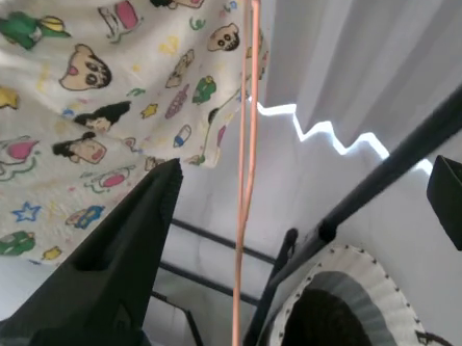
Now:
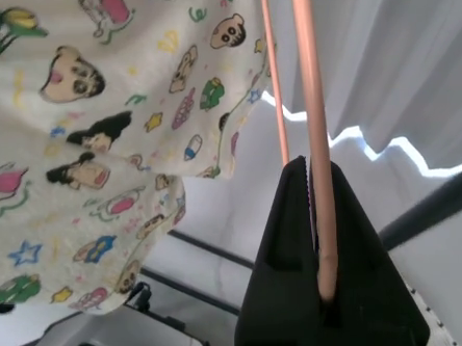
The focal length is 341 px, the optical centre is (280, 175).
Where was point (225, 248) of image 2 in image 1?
[203, 228]
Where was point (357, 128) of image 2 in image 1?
[328, 123]
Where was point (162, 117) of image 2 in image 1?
[157, 108]
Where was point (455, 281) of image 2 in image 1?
[411, 264]
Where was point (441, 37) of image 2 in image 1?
[405, 45]
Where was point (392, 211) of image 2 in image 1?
hidden
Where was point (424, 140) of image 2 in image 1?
[389, 136]
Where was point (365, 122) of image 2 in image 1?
[335, 118]
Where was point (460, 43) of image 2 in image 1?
[421, 51]
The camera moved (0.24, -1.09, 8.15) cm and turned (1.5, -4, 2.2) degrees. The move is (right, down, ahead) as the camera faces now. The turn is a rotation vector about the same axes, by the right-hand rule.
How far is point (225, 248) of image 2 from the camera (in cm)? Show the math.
Same point in image 1: (203, 228)
Lens distortion: small
Corrected for the turn = (203, 228) rotated by (-1.5, 4, -2.2) degrees = (230, 239)
Disparity in y = 239 − 248 = -9 px, too small to triangulate
Estimated depth ≈ 108.1 cm
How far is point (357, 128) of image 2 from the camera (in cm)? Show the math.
Same point in image 1: (328, 123)
Lens distortion: small
Corrected for the turn = (328, 123) rotated by (-1.5, 4, -2.2) degrees = (350, 129)
Disparity in x = 350 − 357 = -7 px, too small to triangulate
Estimated depth ≈ 109.8 cm
